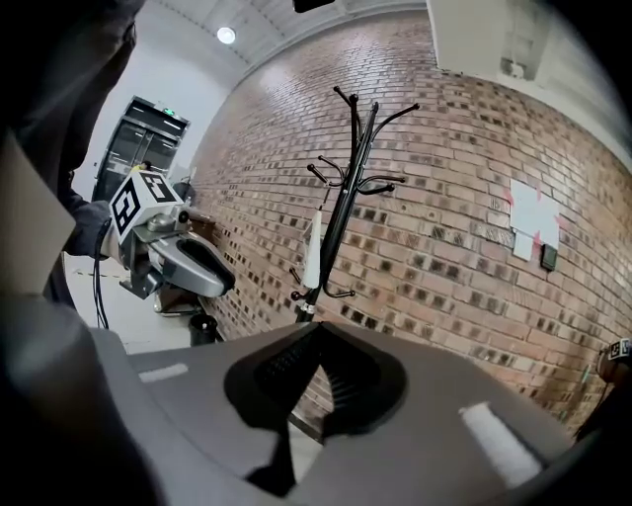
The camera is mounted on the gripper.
How do the surface at (414, 320) and the surface at (238, 233) compare, which is closer to the camera?

The surface at (414, 320).

Estimate depth: the surface at (221, 335). (Unit: mm)

1107 mm.

How far into the scene is the surface at (380, 277), counting from the camera in mm?

553 mm.

From where this photo was taken, how far away is the surface at (186, 280) in mm?

134 mm.

Which is further into the scene, the surface at (372, 250) or the surface at (329, 120)?

The surface at (329, 120).

